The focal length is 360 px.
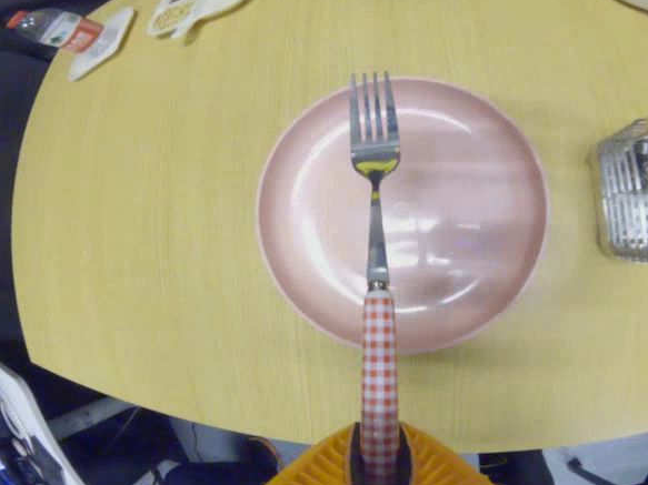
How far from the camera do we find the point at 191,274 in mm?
296

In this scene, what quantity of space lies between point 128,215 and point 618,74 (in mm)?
475

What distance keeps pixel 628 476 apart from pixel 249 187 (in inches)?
63.73

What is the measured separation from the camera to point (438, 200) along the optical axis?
0.233m

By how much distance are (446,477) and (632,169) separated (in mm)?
208

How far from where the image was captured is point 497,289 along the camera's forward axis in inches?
8.31

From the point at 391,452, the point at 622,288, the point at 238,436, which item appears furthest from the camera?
the point at 238,436

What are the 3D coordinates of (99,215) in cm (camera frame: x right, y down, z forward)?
(-25.6, -4.1, 34.2)

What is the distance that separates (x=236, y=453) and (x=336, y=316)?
1446mm

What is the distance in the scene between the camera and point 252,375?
0.277 meters

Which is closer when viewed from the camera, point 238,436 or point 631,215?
point 631,215

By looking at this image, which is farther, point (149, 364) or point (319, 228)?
point (149, 364)

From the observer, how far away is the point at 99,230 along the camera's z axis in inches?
13.44

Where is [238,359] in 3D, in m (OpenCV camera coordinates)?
(-0.076, 0.109, 0.281)

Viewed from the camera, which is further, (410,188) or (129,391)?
(129,391)

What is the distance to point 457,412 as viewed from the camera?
0.225 m

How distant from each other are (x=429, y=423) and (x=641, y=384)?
18.3cm

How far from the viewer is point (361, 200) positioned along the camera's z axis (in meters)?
0.249

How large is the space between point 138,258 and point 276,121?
194mm

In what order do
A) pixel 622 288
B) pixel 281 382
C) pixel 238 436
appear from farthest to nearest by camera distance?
pixel 238 436 → pixel 281 382 → pixel 622 288

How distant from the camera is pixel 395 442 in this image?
105 mm

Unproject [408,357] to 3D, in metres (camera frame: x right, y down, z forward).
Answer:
(0.058, 0.094, 0.238)

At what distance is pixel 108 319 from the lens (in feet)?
1.102
